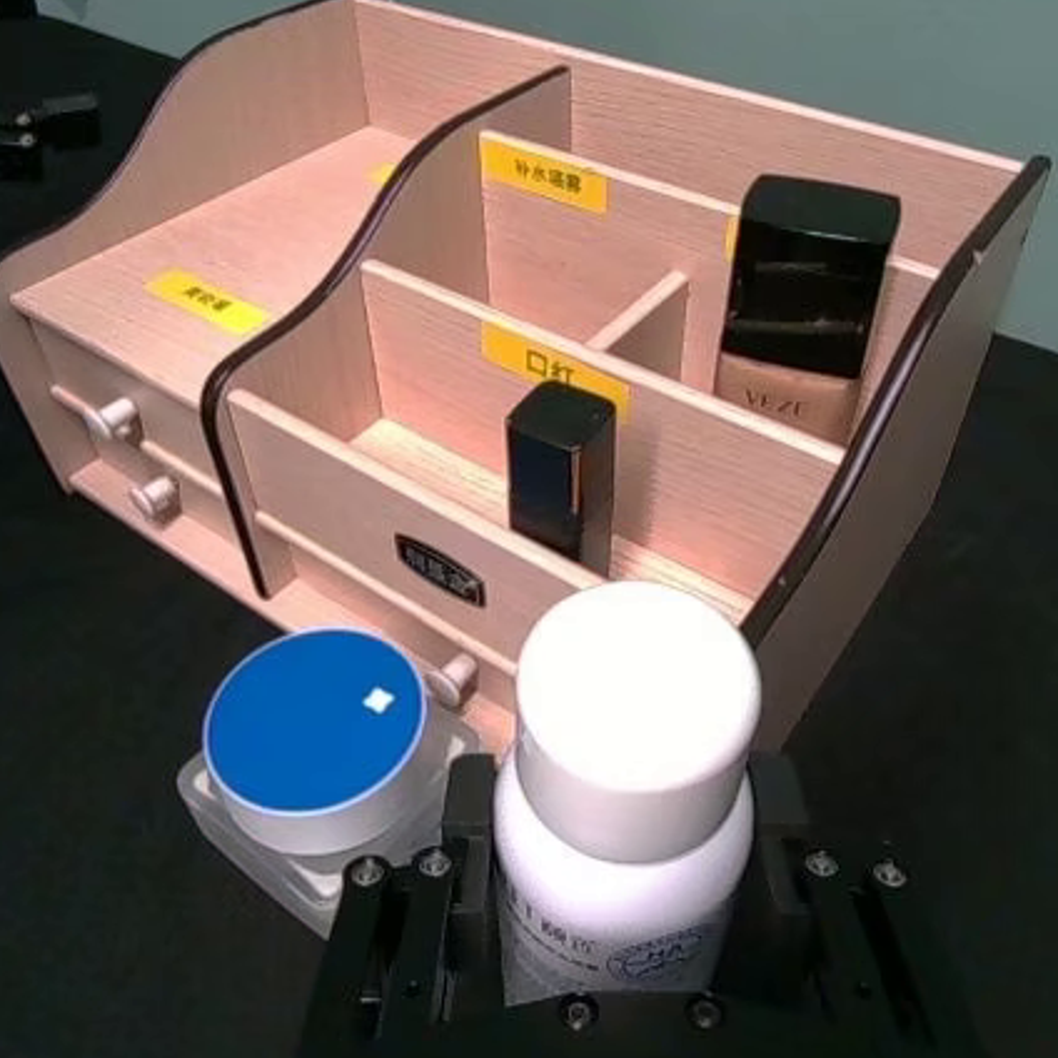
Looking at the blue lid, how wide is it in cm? 5.3 centimeters
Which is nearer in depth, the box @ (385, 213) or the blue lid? the blue lid
